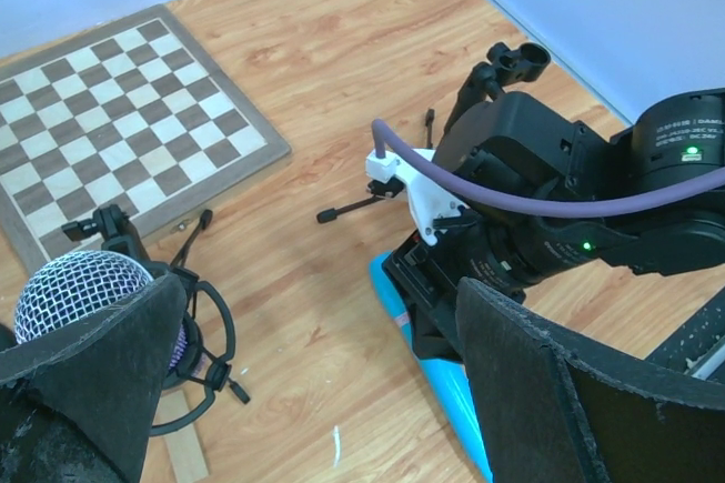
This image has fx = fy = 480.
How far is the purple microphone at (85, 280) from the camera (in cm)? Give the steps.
Real span ≈ 4.4 cm
Opposite edges: (15, 312), (133, 259)
Span in the image = sqrt((133 - 15)^2 + (312 - 259)^2) = 129 px
Distance from the camera = focal length * real span / span in the image = 480 * 4.4 / 129 = 16.4 cm
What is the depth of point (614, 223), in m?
0.251
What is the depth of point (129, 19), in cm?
60.5
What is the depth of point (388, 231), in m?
0.529
